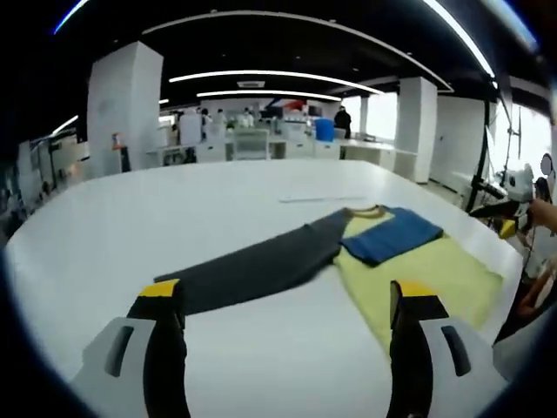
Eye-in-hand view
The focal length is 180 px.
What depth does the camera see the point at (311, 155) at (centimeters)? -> 246
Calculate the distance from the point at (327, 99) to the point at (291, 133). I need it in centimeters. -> 507
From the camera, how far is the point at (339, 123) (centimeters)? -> 443
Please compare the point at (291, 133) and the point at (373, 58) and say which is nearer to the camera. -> point at (291, 133)
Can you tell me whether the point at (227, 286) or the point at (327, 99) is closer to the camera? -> point at (227, 286)
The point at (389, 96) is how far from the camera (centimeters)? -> 432
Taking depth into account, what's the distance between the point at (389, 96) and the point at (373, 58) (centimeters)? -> 198
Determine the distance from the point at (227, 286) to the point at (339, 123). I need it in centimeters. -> 499
